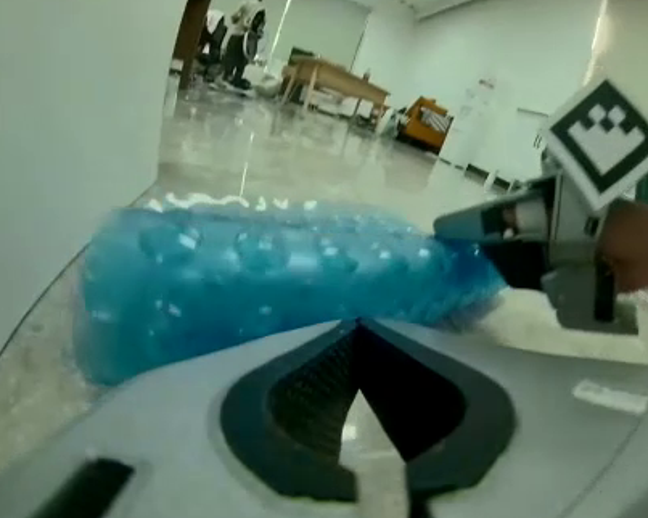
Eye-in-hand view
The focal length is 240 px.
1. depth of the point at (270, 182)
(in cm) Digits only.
40
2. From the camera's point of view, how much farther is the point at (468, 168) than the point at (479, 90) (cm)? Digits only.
59
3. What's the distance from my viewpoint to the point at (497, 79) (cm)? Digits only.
207
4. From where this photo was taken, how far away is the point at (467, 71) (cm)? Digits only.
249
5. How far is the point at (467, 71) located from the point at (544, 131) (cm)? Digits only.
400
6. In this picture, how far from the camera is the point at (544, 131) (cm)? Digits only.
10
